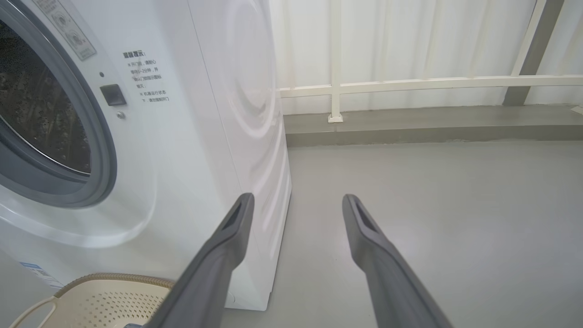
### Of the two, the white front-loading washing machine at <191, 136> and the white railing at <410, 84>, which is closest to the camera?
the white front-loading washing machine

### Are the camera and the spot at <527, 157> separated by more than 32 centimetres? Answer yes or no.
yes

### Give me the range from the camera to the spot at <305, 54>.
96 centimetres

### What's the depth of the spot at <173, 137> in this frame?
23 centimetres

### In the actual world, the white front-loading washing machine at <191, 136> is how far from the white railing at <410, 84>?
97 centimetres

